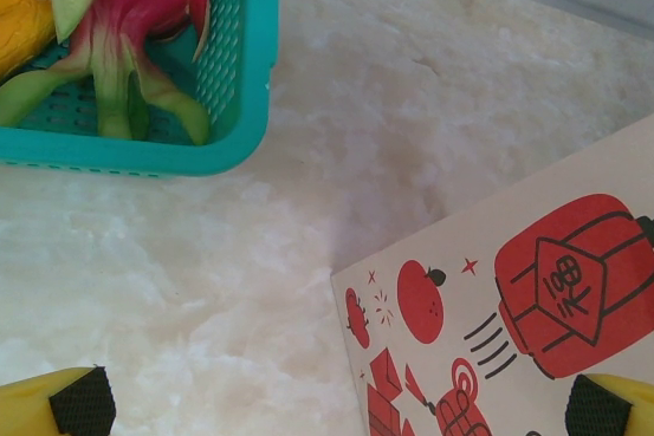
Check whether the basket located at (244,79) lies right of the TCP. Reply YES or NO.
NO

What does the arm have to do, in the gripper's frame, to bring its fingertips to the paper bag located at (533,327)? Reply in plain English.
Move 6.5 cm to the right, 2.7 cm down and 5.5 cm forward.

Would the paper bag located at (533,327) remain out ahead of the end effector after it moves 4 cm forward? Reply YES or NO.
YES

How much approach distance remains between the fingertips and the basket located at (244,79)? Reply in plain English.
15.9 cm.

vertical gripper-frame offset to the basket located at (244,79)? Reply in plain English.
Offset is 3.7 cm up.

